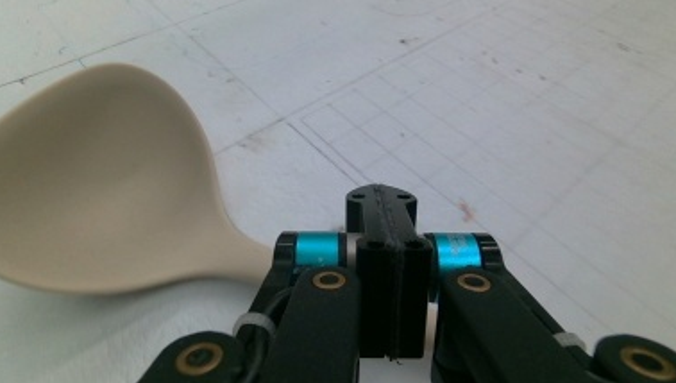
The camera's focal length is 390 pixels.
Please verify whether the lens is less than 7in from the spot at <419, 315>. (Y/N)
Y
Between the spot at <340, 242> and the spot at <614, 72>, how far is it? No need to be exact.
The distance is about 10in.
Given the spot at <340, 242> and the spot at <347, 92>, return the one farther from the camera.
The spot at <347, 92>, I'd say.
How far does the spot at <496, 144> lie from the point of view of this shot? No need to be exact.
It's 8in away.
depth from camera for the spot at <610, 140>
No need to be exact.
The depth is 8in.
